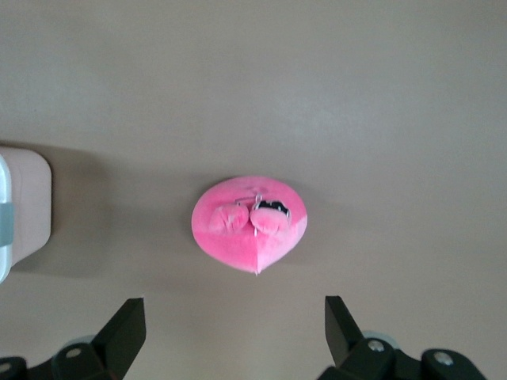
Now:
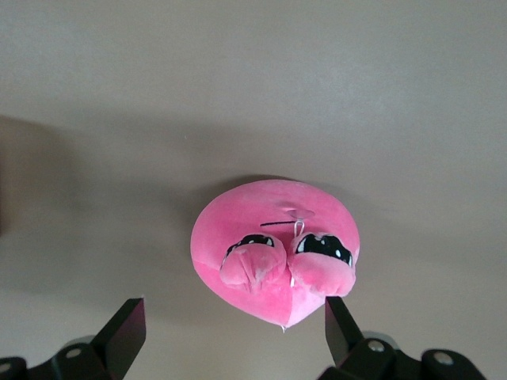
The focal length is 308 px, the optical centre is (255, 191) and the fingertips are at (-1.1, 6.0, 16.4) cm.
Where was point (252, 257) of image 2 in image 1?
[226, 210]
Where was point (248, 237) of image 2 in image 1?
[225, 204]
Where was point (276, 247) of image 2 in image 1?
[242, 206]
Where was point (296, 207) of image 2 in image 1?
[257, 188]
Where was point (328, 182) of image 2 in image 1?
[286, 178]
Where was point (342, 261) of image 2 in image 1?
[281, 212]
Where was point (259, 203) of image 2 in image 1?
[234, 188]
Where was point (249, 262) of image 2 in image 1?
[224, 212]
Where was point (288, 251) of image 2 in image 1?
[249, 209]
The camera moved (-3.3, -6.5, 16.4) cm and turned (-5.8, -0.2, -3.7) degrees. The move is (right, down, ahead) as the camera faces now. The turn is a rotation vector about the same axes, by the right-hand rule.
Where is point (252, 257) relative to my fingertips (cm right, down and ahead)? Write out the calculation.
Match in image 1: (226, 210)
Lens distortion: small
Corrected for the turn = (226, 210) rotated by (5.8, 0.2, 3.7) degrees = (227, 177)
Disparity in y = 177 - 257 = -80 px
Pixels from centre = 177 - 191 = -14 px
Depth = (focal length × move down - pixels from centre × move ahead) / disparity = (308 × (-6.5) - (-14) × 16.4) / (-80) = (-2002 - (-229.6)) / (-80) = -1772.4 / (-80) = 22.2 cm
Right of the camera = (x - centre x) × depth / focal length = (252 - 255) × 22.2 / 308 = -0.2 cm
Down from the camera = (y - centre y) × depth / focal length = (257 - 191) × 22.2 / 308 = 4.8 cm
From the fingertips = (right, down, depth) - fingertips = (-0.2, 4.8, 22.2) - (-1.1, 6.0, 16.4) = (0.9, -1.2, 5.8) cm
Between the fingers? no
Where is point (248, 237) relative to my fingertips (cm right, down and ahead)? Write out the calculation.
Match in image 1: (225, 204)
Lens distortion: small
Corrected for the turn = (225, 204) rotated by (5.8, 0.2, 3.7) degrees = (226, 171)
Disparity in y = 171 - 237 = -66 px
Pixels from centre = 171 - 191 = -20 px
Depth = (focal length × move down - pixels from centre × move ahead) / disparity = (308 × (-6.5) - (-20) × 16.4) / (-66) = (-2002 - (-328)) / (-66) = -1674 / (-66) = 25.4 cm
Right of the camera = (x - centre x) × depth / focal length = (248 - 255) × 25.4 / 308 = -0.6 cm
Down from the camera = (y - centre y) × depth / focal length = (237 - 191) × 25.4 / 308 = 3.8 cm
From the fingertips = (right, down, depth) - fingertips = (-0.6, 3.8, 25.4) - (-1.1, 6.0, 16.4) = (0.5, -2.2, 9.0) cm
Between the fingers? no
